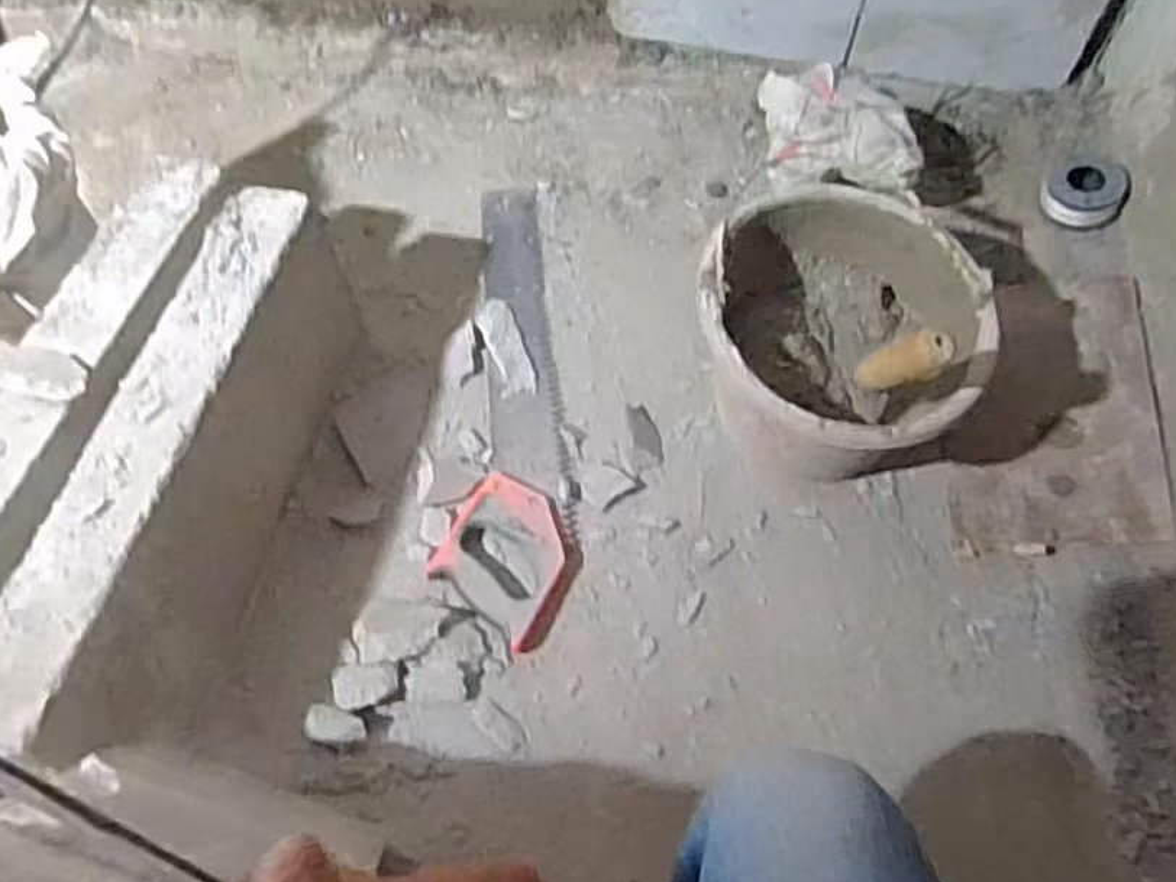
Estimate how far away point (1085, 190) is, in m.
1.09
